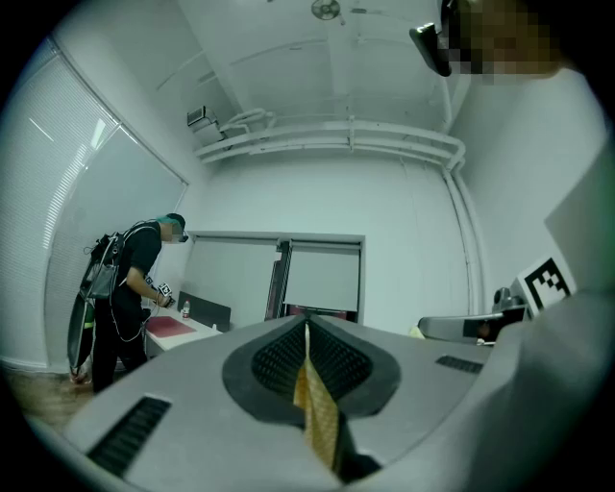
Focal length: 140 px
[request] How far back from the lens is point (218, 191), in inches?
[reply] 69.4 in.
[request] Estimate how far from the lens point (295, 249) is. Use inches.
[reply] 58.3 in.
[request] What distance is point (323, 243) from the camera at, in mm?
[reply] 1422 mm.
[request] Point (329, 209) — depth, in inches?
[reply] 54.1 in.
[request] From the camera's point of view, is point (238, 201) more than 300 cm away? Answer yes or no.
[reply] No.
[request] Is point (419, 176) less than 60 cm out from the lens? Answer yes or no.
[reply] No.
